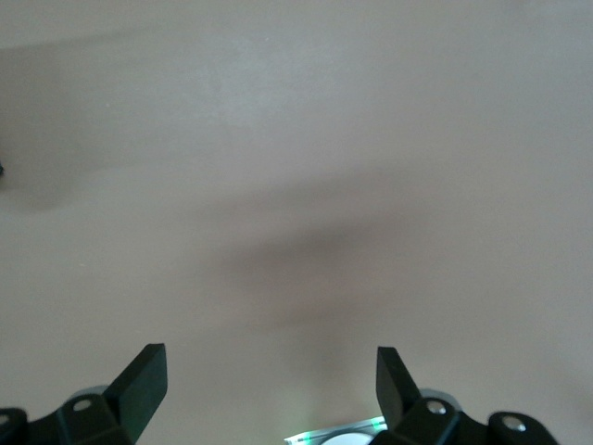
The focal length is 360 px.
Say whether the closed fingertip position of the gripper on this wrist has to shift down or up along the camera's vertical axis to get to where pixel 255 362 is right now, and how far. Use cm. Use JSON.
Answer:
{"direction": "down", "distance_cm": 18.0}

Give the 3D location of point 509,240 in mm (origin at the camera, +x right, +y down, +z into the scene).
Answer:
(347, 27, 587)

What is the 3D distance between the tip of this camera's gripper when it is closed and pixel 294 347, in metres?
0.47

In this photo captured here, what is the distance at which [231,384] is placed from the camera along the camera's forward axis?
2.052 ft

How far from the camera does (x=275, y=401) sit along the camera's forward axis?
64.1cm

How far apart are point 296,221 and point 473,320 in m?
0.36

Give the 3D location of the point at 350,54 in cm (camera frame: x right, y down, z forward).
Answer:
(7.3, -23.8, 50.1)

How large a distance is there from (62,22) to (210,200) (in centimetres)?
30.1

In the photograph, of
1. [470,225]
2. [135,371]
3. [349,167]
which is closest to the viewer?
[135,371]

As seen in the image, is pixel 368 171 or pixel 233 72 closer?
pixel 233 72

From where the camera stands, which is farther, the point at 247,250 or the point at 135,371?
the point at 247,250

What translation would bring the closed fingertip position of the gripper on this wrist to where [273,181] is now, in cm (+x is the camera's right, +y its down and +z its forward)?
(-2.7, -12.4, 37.6)

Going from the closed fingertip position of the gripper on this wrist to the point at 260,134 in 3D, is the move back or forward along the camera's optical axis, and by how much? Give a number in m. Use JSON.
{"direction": "forward", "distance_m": 0.358}

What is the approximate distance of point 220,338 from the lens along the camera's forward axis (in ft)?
1.98

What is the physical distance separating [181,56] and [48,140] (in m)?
0.23

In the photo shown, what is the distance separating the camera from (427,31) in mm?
499

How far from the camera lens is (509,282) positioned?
23.90 inches

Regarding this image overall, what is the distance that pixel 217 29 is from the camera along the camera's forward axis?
1.584 feet

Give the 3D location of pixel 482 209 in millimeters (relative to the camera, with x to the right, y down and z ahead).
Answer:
(294, -22, 571)

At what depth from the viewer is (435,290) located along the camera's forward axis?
603mm

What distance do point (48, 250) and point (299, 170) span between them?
0.41 metres

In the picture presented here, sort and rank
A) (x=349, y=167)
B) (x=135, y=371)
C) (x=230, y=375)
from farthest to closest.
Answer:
(x=230, y=375)
(x=349, y=167)
(x=135, y=371)

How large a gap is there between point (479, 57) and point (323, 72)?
22.7 cm

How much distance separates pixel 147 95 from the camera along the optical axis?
0.50m

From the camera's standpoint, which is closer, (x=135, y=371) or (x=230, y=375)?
(x=135, y=371)

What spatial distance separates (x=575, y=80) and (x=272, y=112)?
17.81 inches

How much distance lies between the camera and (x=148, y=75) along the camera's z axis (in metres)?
0.49
